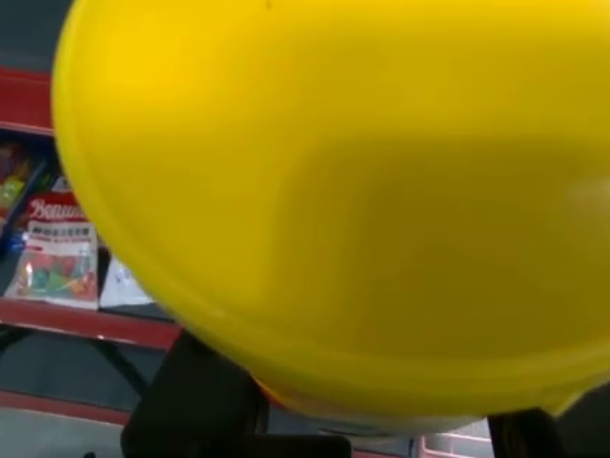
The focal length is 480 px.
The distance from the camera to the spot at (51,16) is 14 in.
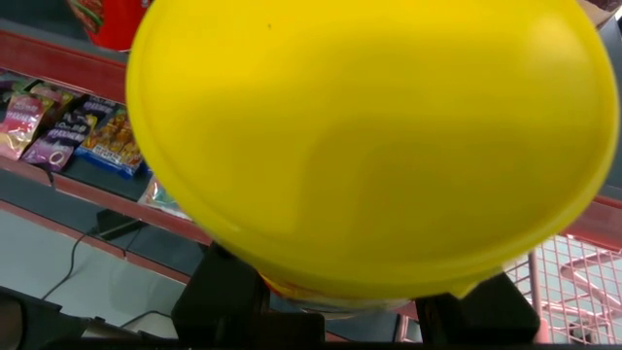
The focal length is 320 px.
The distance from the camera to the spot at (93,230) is 42 in.
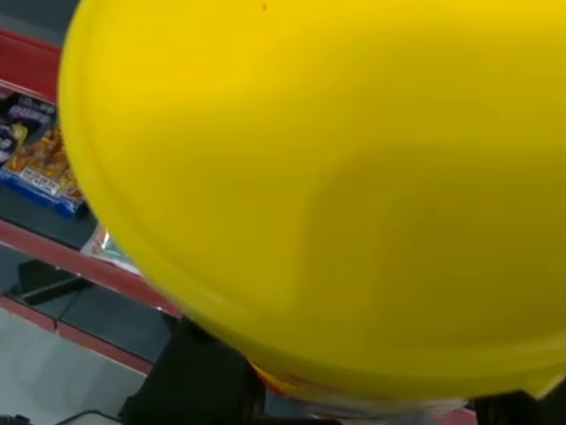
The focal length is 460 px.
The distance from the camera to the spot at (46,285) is 43 in.
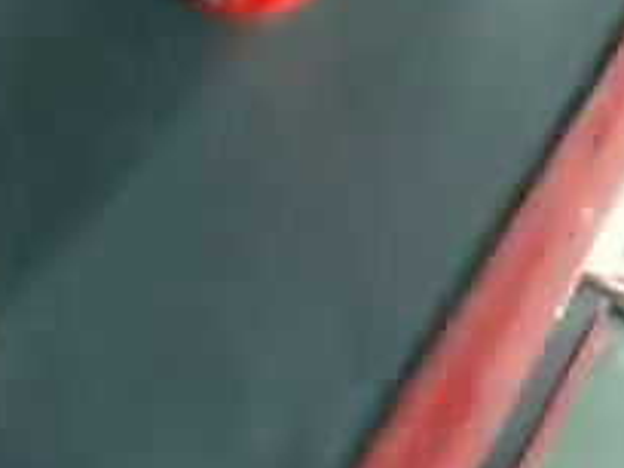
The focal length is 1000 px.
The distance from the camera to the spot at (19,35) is 18 in.
